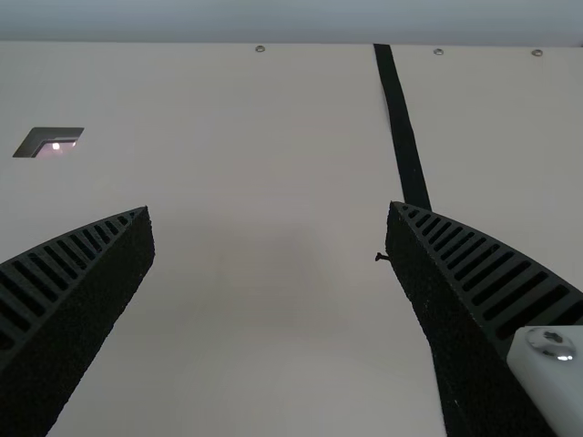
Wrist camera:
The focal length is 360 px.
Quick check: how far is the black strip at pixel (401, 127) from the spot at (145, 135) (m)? 0.292 m.
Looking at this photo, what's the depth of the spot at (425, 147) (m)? 0.388 m.
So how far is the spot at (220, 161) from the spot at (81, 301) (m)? 0.309 m.
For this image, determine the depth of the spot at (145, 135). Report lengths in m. 0.406 m.
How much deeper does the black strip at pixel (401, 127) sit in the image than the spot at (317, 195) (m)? 0.059 m.
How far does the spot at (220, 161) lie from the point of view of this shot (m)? 0.379 m.
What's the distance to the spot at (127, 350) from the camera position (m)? 0.262 m.
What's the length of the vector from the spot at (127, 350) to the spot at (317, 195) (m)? 0.209 m.
